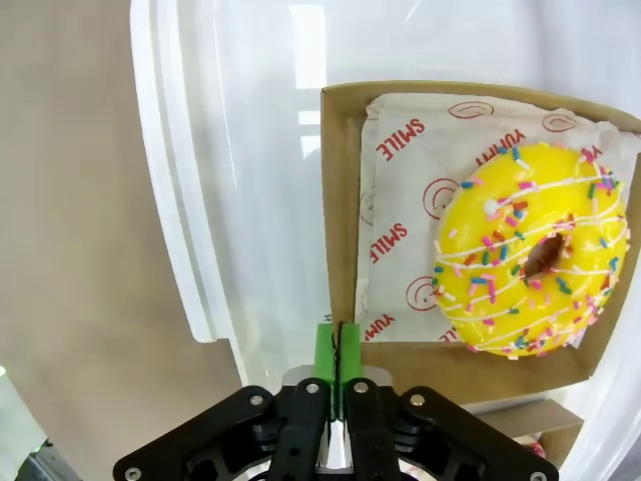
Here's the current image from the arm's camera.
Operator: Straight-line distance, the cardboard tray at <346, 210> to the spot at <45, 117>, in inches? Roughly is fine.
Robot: roughly 6 inches
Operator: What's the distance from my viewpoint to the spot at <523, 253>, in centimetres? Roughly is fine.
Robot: Around 12 centimetres.
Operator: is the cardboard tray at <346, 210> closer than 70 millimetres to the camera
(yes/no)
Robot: no
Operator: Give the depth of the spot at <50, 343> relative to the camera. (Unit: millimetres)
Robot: About 201 millimetres.
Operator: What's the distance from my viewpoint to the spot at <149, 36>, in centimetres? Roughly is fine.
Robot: Estimated at 10 centimetres.
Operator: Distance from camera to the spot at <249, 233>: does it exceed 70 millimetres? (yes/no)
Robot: yes
